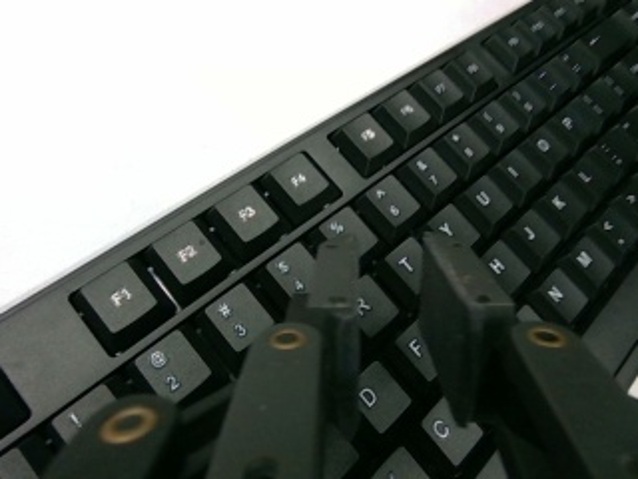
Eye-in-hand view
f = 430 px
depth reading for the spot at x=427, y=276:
9.3 cm
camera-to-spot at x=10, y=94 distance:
15.2 cm
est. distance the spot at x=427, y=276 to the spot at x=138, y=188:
10.0 cm
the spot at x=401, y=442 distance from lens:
10.9 cm
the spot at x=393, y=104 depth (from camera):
14.7 cm
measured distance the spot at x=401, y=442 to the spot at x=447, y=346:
4.3 cm
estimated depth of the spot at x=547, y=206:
14.2 cm
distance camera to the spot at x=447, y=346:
8.0 cm
